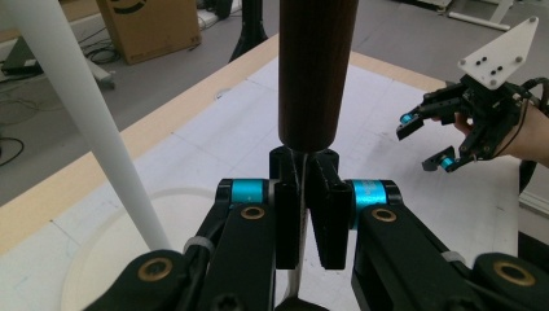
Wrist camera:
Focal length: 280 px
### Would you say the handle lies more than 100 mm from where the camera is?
no

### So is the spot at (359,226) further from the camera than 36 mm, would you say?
yes

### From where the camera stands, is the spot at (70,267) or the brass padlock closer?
There isn't a brass padlock in this view.

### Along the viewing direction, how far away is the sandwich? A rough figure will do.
I can't answer that: there isn't a sandwich in the photo.

